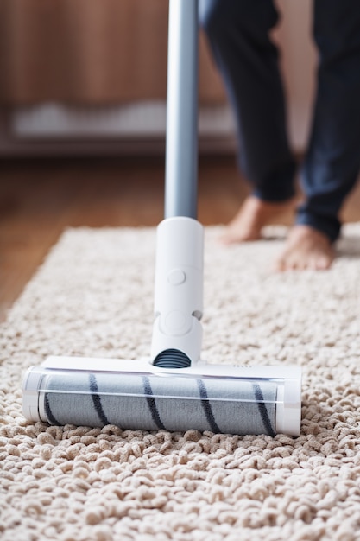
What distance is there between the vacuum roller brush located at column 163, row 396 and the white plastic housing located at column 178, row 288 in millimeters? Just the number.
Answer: 120
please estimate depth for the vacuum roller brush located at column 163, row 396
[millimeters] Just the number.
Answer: 1009
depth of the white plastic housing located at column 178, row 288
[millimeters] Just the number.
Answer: 1082
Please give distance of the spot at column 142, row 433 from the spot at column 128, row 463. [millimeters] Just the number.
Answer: 52
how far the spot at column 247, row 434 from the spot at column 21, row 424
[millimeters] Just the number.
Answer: 209
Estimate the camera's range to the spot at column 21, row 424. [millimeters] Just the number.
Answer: 1052
